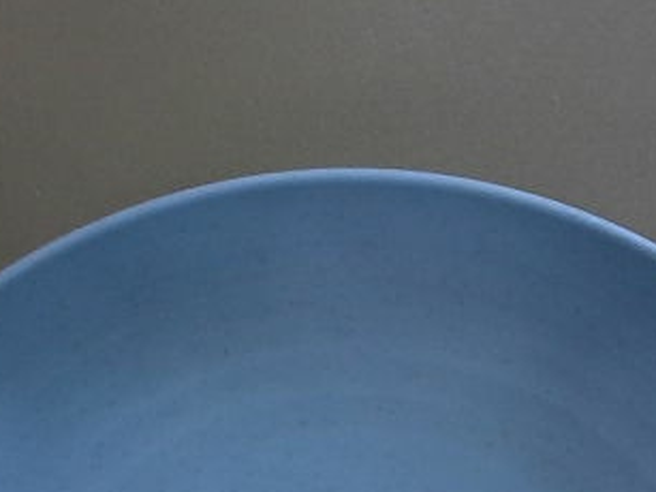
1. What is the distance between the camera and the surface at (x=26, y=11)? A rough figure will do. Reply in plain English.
The surface at (x=26, y=11) appears at a camera distance of 235 mm.
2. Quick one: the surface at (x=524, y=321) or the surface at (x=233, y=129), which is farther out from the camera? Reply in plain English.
Of the surface at (x=233, y=129) and the surface at (x=524, y=321), the more distant from the viewpoint is the surface at (x=233, y=129).
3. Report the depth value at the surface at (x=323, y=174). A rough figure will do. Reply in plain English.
In camera coordinates, the surface at (x=323, y=174) has a depth of 185 mm.
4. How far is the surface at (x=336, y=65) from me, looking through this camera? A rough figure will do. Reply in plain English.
From the viewpoint of this photo, the surface at (x=336, y=65) is 224 mm away.
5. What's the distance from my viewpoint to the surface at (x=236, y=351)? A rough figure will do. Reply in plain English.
The surface at (x=236, y=351) sits 200 mm from the camera.
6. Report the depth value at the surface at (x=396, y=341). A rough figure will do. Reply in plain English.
The z-distance from the camera to the surface at (x=396, y=341) is 198 mm.
